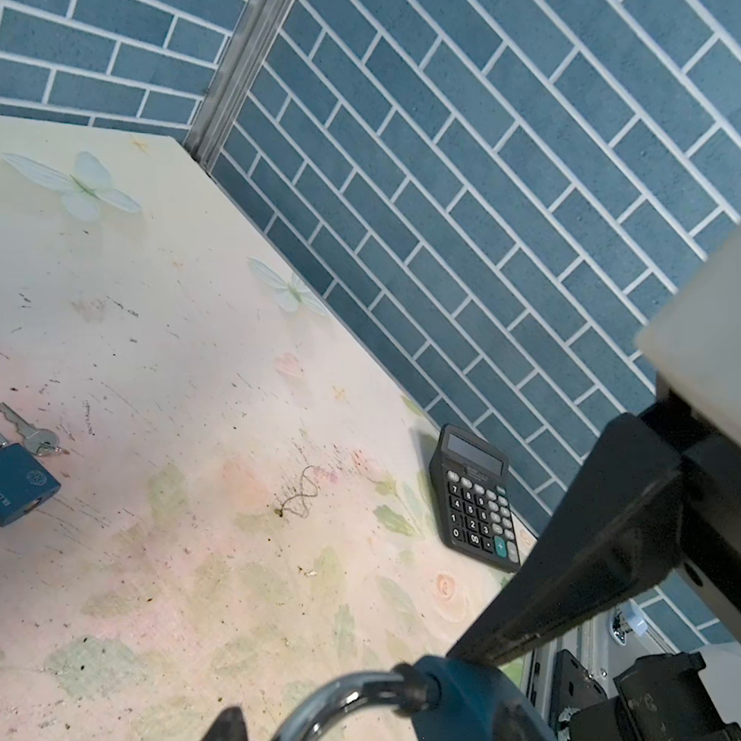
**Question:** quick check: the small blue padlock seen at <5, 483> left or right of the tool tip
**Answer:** Left.

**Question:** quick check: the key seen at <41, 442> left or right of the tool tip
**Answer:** Left.

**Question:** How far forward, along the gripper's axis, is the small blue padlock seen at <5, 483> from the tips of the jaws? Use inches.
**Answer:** About 7.3 inches.

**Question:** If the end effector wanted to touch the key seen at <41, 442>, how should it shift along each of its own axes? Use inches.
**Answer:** Left by 8.1 inches, then down by 2.5 inches, then forward by 9.1 inches.

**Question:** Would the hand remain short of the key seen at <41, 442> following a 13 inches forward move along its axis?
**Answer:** No.

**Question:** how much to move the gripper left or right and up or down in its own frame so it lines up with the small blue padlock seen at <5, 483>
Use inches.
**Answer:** Left by 7.9 inches, then down by 2.5 inches.

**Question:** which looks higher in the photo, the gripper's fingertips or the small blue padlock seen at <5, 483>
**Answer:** The small blue padlock seen at <5, 483>.

